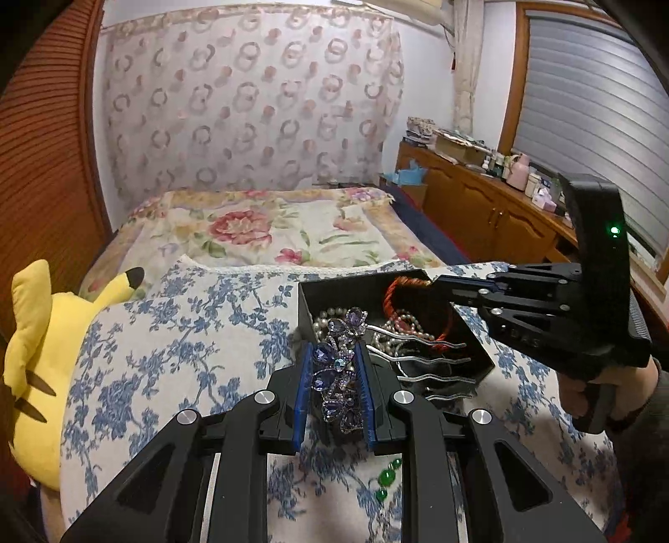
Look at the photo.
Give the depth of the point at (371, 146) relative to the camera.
roughly 74.1 in
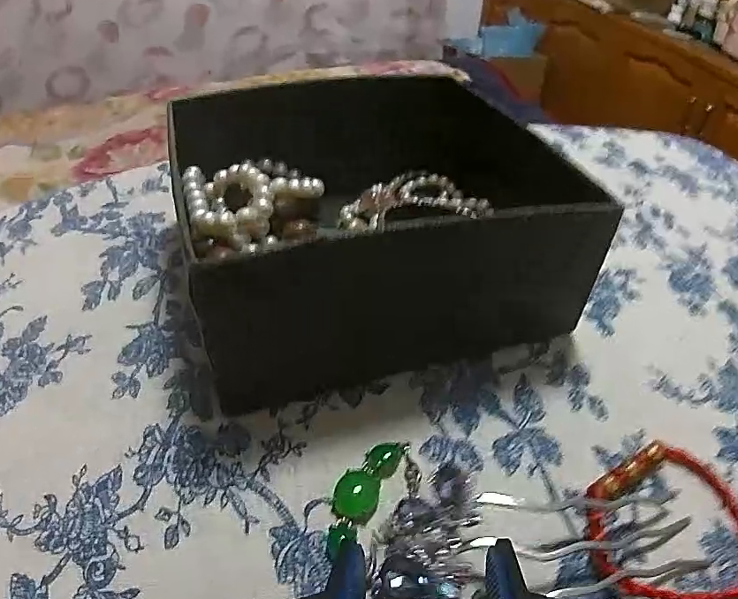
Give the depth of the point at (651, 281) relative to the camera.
roughly 8.8 in
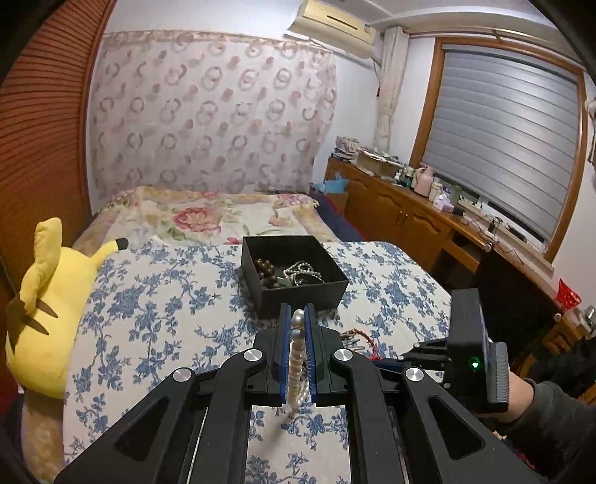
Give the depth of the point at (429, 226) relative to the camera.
roughly 52.6 in
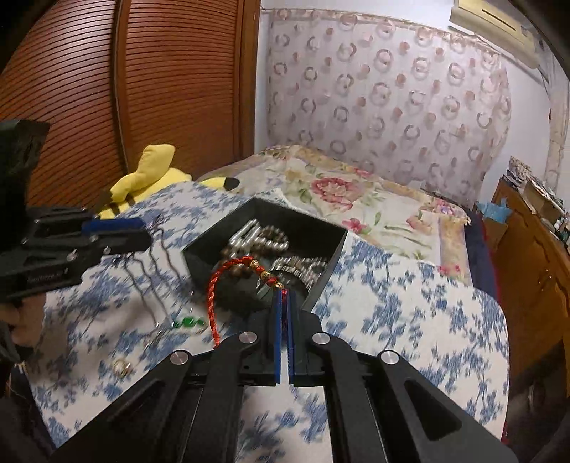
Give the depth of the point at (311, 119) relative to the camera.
roughly 72.3 in
